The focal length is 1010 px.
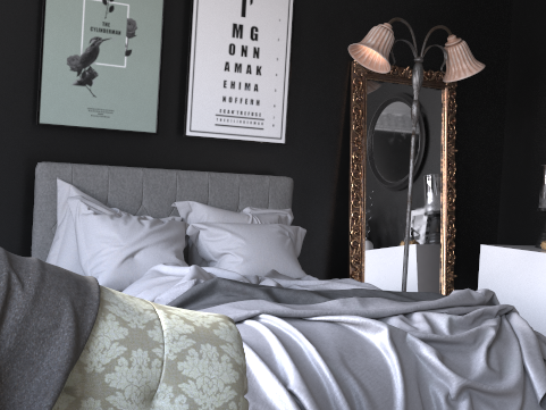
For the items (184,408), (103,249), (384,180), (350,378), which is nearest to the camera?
(184,408)

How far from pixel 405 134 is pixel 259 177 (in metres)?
1.35

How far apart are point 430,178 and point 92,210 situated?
285cm

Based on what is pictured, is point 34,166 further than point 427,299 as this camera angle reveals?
Yes

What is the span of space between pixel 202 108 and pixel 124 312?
4.51 metres

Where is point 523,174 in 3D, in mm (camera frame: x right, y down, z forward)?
(2014, -246, 7965)

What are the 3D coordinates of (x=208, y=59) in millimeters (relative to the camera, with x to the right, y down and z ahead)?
(-428, -969, 6765)

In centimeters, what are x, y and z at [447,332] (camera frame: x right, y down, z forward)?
(81, 59, 463)

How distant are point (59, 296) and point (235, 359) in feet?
1.50

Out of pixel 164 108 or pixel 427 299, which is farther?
pixel 164 108

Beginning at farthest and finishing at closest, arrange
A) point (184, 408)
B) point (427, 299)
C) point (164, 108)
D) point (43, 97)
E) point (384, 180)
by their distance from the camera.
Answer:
point (384, 180) → point (164, 108) → point (43, 97) → point (427, 299) → point (184, 408)

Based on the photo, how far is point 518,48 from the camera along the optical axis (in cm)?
807

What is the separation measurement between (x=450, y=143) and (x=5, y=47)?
11.2ft

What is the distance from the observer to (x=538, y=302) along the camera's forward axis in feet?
22.5

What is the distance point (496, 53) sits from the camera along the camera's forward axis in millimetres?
8090

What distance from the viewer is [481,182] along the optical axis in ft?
26.5

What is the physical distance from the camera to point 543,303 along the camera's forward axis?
6.84 meters

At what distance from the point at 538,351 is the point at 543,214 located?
10.7 ft

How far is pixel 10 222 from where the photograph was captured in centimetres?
623

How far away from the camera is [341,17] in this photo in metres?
7.33

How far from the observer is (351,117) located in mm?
7352

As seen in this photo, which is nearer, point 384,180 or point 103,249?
point 103,249

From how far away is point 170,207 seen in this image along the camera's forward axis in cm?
655
